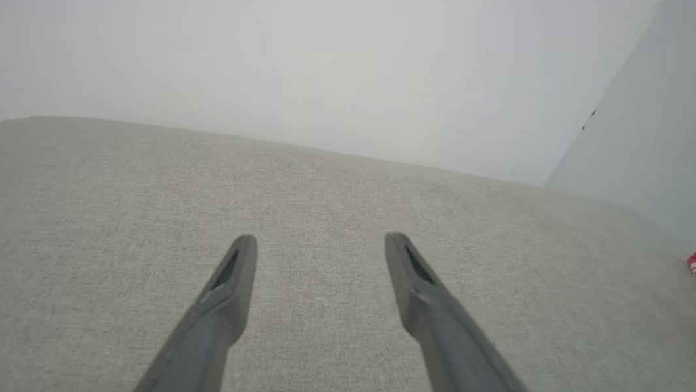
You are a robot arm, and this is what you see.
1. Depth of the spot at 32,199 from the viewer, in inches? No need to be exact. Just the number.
10
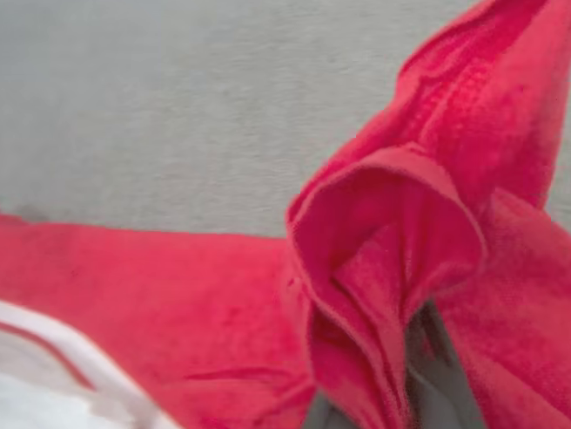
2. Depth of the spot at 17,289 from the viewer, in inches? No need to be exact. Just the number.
10
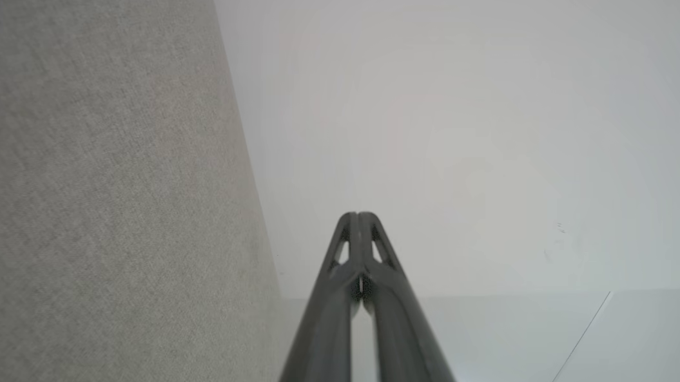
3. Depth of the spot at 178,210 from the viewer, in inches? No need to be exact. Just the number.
10
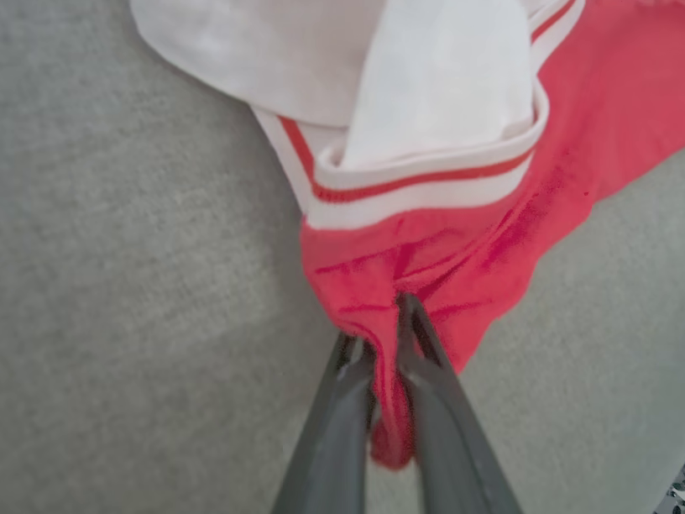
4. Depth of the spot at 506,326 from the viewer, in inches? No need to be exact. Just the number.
6
